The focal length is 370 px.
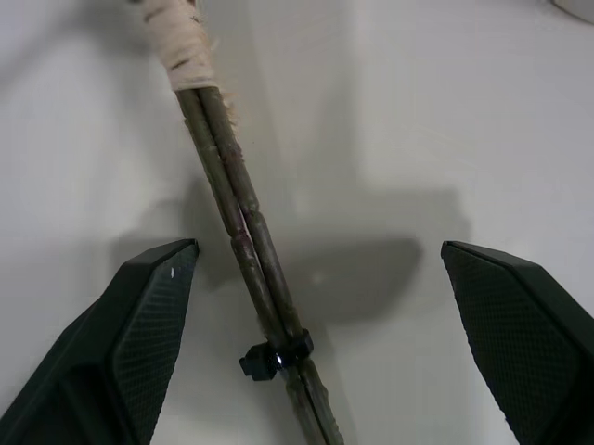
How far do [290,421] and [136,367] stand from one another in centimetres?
6.1

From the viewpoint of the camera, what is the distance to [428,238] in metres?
0.11

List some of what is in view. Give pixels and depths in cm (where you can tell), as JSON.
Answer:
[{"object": "small black tie", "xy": [276, 356]}, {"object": "pale wrap", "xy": [187, 47], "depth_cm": 8.1}, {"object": "bound stems", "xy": [243, 233], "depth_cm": 8.7}]

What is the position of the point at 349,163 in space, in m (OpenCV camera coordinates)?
(0.016, -0.018, 0.109)

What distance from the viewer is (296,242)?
0.356 ft

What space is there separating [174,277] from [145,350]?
1.9cm

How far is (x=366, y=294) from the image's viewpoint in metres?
0.11

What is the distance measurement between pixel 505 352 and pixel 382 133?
0.07 meters

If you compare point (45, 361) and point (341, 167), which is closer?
point (45, 361)

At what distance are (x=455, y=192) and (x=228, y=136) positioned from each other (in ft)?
0.23

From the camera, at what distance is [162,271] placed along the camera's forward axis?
0.251 ft

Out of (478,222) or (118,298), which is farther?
(478,222)

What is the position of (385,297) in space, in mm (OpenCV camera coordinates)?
(27, 22, 110)

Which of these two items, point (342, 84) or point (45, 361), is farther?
point (342, 84)

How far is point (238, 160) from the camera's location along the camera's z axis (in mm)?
87

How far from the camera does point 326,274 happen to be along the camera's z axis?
109 mm

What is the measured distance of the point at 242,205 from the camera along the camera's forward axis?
8.7 centimetres

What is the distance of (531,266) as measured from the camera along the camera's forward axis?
75 millimetres
